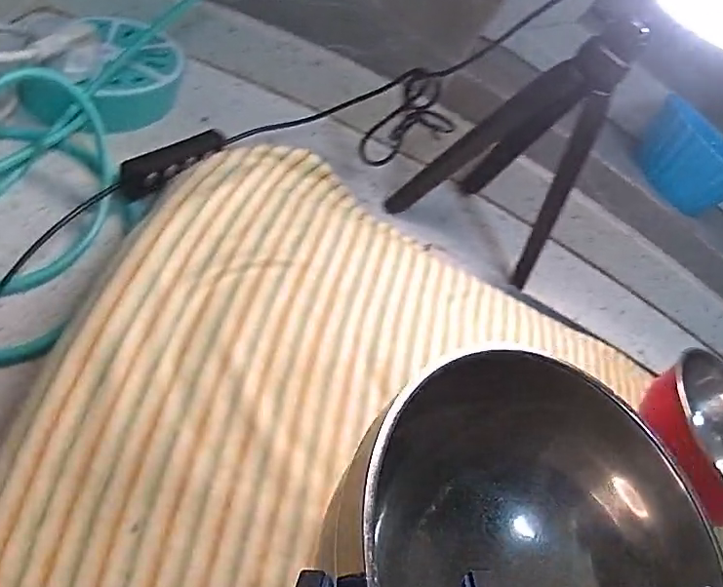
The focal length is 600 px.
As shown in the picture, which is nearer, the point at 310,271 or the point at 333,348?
the point at 333,348

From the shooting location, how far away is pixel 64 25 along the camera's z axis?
29.9 centimetres

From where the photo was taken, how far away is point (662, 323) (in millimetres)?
511

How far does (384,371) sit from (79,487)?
0.15 meters

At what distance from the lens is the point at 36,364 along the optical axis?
9.29 inches

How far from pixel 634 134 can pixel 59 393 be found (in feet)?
1.77

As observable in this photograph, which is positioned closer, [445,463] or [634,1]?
[445,463]

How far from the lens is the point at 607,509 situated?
187mm

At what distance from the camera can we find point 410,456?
169 mm

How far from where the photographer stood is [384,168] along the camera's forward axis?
1.478 ft

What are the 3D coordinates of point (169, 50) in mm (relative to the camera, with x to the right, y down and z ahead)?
(-135, -179, 388)

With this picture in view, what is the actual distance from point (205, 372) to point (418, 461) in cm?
10.2

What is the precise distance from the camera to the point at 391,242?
1.131 ft

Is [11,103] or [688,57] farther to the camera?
[688,57]

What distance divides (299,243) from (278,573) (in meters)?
0.17

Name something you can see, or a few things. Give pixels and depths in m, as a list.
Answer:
- striped towel [140,410]: 0.211 m

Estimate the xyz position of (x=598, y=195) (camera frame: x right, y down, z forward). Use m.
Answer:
(0.194, -0.089, 0.472)

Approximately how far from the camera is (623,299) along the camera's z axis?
19.62 inches
